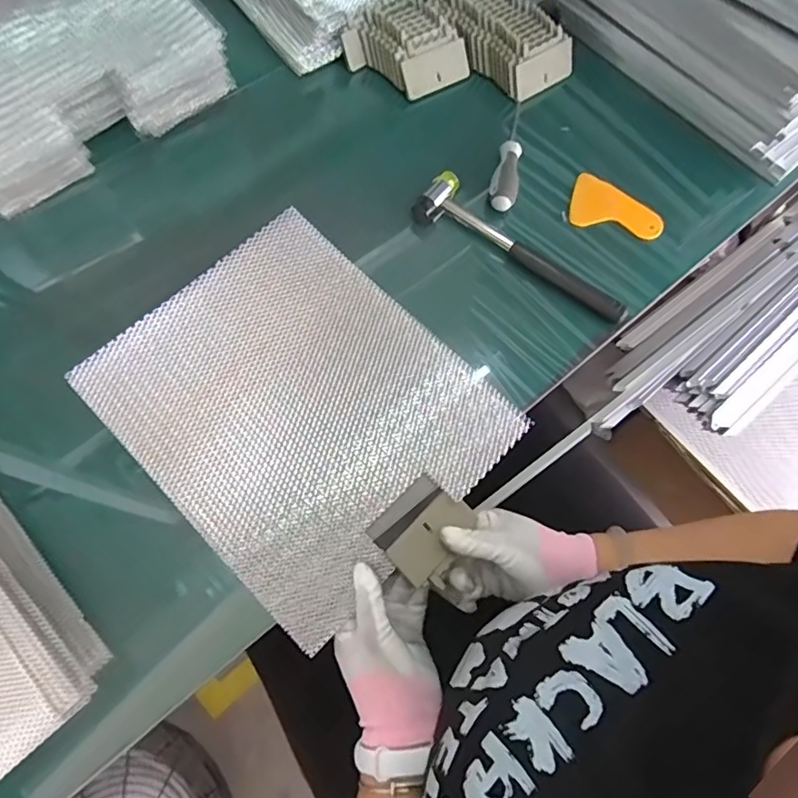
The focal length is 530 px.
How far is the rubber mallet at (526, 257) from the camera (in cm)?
54.8
